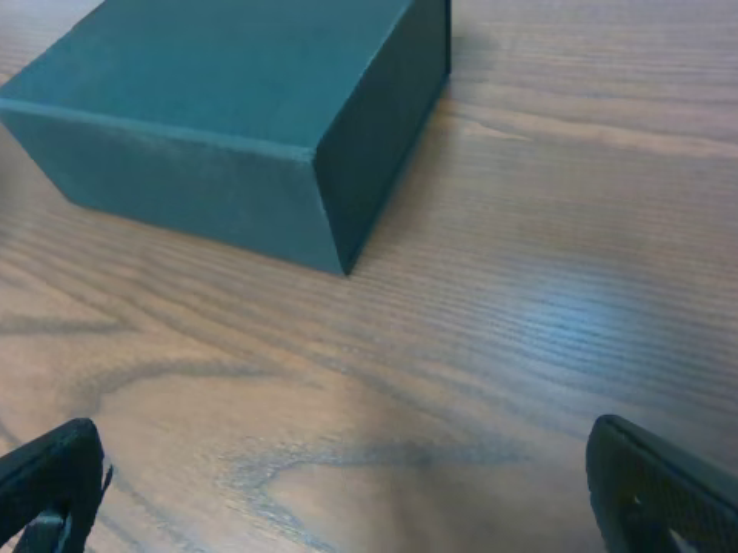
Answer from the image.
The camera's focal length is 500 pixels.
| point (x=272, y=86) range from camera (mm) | 216 |
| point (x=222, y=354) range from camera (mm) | 239 |
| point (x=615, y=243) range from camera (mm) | 247 |
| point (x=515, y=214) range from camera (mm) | 266 |
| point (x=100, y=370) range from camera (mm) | 242 |
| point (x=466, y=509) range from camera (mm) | 187 |
